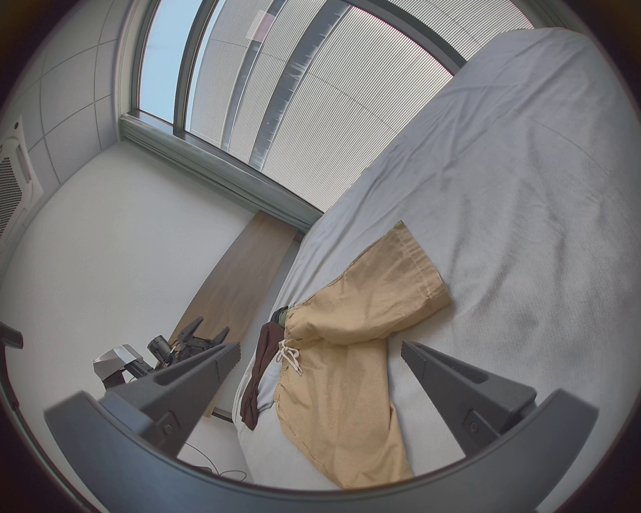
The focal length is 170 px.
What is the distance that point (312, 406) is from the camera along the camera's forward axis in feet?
0.901

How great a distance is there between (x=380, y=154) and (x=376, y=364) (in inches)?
38.57

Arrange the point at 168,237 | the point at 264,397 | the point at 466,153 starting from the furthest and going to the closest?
the point at 168,237 > the point at 264,397 > the point at 466,153

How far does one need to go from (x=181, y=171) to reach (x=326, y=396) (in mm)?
2004

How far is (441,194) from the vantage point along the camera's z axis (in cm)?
27.4

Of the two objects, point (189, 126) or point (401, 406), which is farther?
point (189, 126)

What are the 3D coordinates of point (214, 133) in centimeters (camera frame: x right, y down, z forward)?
(-90.9, -106.2, 114.1)

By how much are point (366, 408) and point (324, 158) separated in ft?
4.224

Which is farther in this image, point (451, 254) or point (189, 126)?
point (189, 126)

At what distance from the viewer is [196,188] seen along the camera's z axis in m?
1.300

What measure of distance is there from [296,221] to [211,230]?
703 millimetres

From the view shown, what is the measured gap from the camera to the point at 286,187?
1.371 metres

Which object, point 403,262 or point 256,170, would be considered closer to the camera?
point 403,262

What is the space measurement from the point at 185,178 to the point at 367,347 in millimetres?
1906

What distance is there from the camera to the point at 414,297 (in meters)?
0.209

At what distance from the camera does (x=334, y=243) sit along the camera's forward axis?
26.66 inches

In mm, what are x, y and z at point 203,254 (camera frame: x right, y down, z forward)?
(-833, -20, 1097)

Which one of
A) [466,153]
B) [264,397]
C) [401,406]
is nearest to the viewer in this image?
[401,406]

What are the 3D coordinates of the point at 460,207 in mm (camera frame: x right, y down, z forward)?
(220, -79, 221)

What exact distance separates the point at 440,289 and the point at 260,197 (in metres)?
1.411

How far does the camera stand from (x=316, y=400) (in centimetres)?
26.6

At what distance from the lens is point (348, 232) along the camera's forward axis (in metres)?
0.617

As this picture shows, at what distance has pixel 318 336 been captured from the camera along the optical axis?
35.7cm
